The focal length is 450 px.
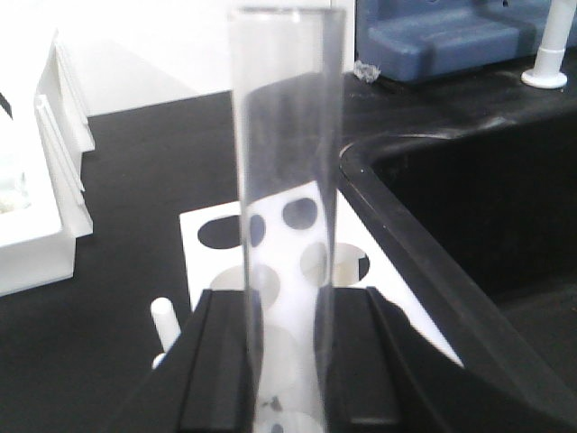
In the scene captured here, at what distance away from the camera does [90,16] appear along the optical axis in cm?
45.9

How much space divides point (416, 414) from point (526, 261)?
54.0cm

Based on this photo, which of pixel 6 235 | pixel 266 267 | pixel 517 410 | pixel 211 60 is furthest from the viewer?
pixel 211 60

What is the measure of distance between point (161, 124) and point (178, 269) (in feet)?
0.772

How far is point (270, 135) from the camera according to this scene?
7.9 centimetres

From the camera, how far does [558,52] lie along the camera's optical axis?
45.2 cm

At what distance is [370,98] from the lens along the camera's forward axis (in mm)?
489

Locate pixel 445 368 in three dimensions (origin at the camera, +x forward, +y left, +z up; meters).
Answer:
(0.077, -0.027, -0.029)

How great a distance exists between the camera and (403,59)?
0.484 meters

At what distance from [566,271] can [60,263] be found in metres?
0.561

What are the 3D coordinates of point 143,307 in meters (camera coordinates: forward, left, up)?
(0.274, 0.088, -0.064)

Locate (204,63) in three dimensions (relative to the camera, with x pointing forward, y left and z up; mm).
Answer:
(520, 97, 163)

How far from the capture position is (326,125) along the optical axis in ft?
0.263

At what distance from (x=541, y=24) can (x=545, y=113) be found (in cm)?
13.3

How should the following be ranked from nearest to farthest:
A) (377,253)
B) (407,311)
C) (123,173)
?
(407,311)
(377,253)
(123,173)

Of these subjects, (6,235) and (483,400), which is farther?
(6,235)

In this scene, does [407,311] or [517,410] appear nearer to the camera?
[517,410]

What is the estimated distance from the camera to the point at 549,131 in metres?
0.425

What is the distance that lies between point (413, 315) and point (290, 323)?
10.7cm

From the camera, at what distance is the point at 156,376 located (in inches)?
3.10

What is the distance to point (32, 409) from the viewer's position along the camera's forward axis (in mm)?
226

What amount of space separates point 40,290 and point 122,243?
0.194 feet

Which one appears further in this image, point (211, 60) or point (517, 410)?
point (211, 60)
